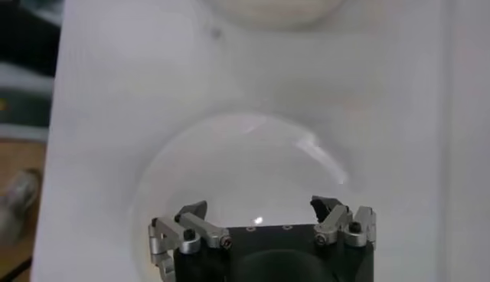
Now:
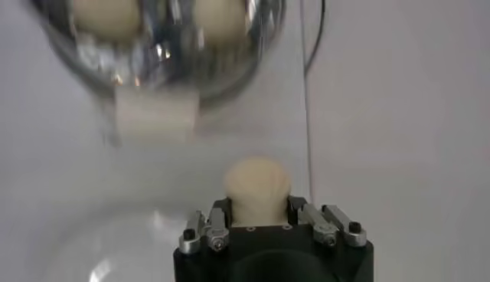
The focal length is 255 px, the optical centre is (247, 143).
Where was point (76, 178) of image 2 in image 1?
[193, 56]
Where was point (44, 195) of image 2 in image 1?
[163, 71]
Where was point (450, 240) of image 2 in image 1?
out of view
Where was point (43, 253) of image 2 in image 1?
[166, 132]
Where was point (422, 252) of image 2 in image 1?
out of view
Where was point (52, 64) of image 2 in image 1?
out of view
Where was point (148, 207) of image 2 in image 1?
[270, 95]
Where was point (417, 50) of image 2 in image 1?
out of view
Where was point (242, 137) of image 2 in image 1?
[382, 18]
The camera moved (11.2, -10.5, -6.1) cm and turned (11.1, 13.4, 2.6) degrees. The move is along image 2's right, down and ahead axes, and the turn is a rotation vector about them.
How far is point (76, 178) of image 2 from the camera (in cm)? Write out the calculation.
Same point in image 1: (193, 56)
Lens distortion: small
With the camera's turn undone = (193, 56) rotated by (-11.1, -13.4, -2.6) degrees = (127, 108)
Shift in y = 108 - 178 = -70 px
Pixels from centre = 108 - 143 = -35 px
Depth = (focal length * move down - pixels from centre * move ahead) / shift = (255 * (-10.5) - (-35) * (-6.1)) / (-70) = (-2677.5 - 213.5) / (-70) = -2891 / (-70) = 41.3 cm
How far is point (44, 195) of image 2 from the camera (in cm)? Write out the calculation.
Same point in image 1: (163, 71)
Lens distortion: small
With the camera's turn undone = (163, 71) rotated by (-11.1, -13.4, -2.6) degrees = (92, 123)
Shift in y = 123 - 195 = -72 px
Pixels from centre = 123 - 143 = -20 px
Depth = (focal length * move down - pixels from centre * move ahead) / shift = (255 * (-10.5) - (-20) * (-6.1)) / (-72) = (-2677.5 - 122) / (-72) = -2799.5 / (-72) = 38.9 cm
